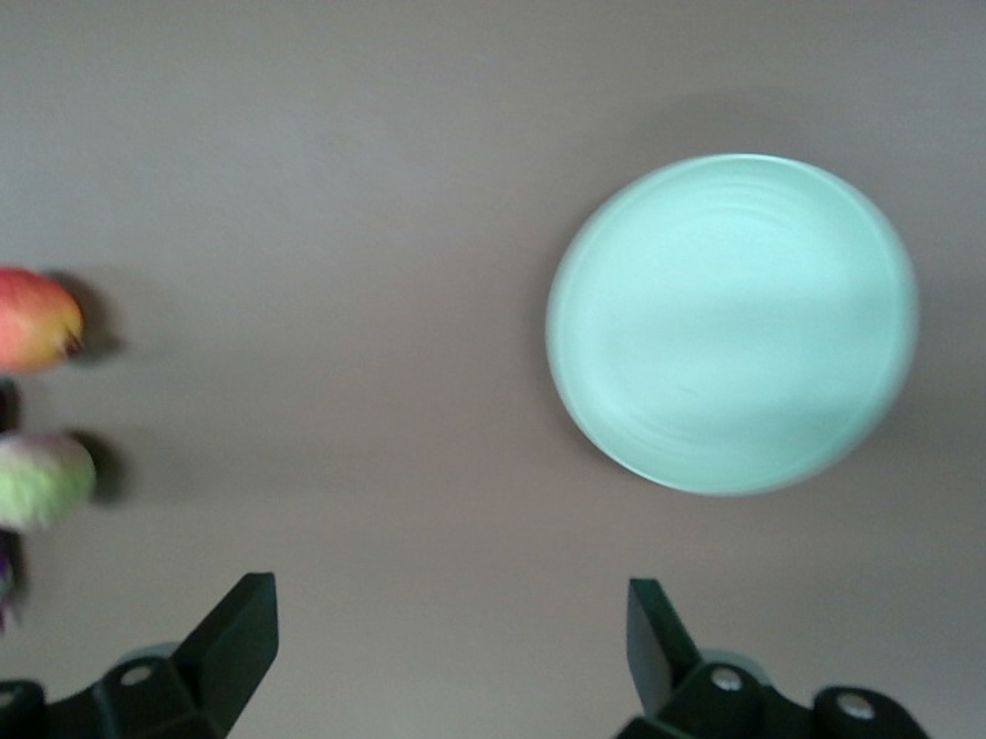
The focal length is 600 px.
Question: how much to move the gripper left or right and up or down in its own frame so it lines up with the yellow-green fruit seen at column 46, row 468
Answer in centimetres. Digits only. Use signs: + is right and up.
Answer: -33.2, -4.8

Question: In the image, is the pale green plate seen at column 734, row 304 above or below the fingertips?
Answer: above

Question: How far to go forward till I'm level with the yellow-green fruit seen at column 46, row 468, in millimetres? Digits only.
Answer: 289

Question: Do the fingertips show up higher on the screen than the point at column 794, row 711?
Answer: yes

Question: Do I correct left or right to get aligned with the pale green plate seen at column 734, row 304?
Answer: right

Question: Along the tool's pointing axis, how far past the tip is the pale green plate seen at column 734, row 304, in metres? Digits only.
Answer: 0.252

